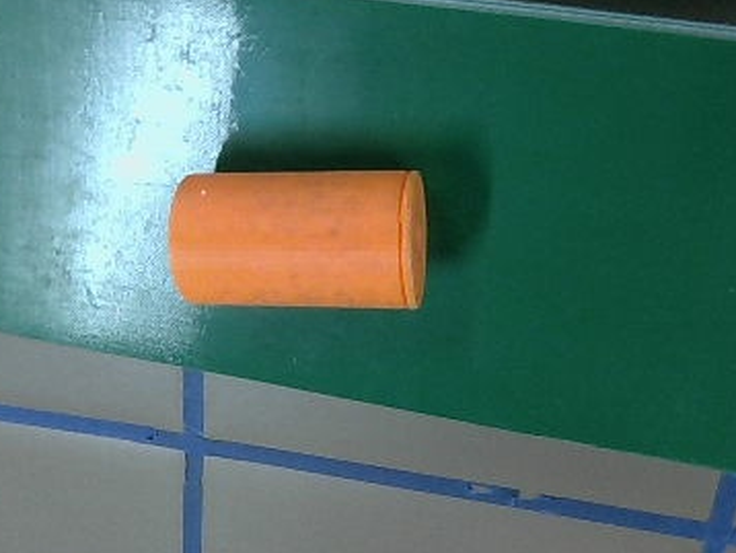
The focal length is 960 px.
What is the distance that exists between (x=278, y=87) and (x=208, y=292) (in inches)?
2.90

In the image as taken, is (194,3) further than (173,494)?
No

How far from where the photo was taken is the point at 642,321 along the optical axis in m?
0.333

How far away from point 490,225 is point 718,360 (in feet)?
0.294

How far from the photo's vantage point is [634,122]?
1.005 ft

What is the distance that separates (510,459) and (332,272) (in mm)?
182

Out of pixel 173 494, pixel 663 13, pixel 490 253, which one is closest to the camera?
pixel 490 253

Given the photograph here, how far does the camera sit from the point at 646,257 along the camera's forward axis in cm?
32.3

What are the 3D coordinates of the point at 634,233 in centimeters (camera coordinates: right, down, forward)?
(8.7, -1.4, 32.1)

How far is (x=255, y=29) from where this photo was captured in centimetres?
31.4

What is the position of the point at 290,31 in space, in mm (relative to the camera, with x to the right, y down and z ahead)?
(-25, -81, 312)

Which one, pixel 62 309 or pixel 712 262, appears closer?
pixel 712 262

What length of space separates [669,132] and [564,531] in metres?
0.221

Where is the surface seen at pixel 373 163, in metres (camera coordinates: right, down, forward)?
(0.002, -0.039, 0.327)

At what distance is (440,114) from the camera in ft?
1.036

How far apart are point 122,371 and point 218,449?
6.1cm

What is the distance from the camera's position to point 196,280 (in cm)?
31.7

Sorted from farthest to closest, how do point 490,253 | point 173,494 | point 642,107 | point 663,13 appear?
1. point 173,494
2. point 663,13
3. point 490,253
4. point 642,107

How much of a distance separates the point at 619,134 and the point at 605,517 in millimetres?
210

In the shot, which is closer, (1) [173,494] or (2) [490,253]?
(2) [490,253]

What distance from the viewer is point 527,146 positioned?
31.5cm

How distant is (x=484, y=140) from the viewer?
31.7 centimetres

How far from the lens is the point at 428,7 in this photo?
0.302 metres
